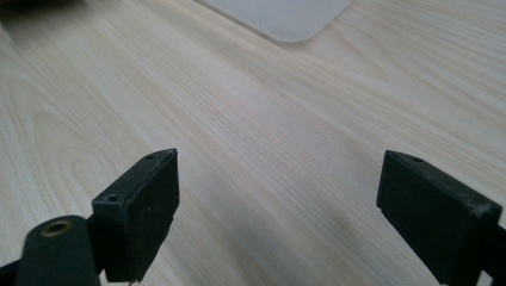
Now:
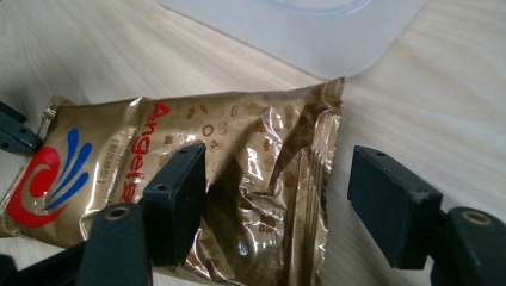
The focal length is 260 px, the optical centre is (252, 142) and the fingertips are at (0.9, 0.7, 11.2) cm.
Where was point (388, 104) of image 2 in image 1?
[322, 64]
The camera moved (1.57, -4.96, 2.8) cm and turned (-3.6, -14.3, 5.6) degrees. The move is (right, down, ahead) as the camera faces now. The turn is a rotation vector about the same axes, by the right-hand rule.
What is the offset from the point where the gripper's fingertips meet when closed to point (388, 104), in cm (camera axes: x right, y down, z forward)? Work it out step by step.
Same point in image 1: (322, 64)
Lens distortion: small
Corrected for the turn = (322, 64) rotated by (3.6, 14.3, -5.6) degrees = (391, 26)
Disparity in y = 26 - 104 = -78 px
Pixels from centre = 26 - 142 = -116 px
Depth = (focal length * move down - pixels from centre * move ahead) / disparity = (260 * (-4.96) - (-116) * 2.8) / (-78) = (-1289.6 - (-324.8)) / (-78) = -964.8 / (-78) = 12.4 cm
Right of the camera = (x - centre x) * depth / focal length = (388 - 252) * 12.4 / 260 = 6.5 cm
Down from the camera = (y - centre y) * depth / focal length = (104 - 142) * 12.4 / 260 = -1.8 cm
From the fingertips = (right, down, depth) - fingertips = (6.5, -1.8, 12.4) - (0.9, 0.7, 11.2) = (5.6, -2.5, 1.2) cm
Between the fingers? no
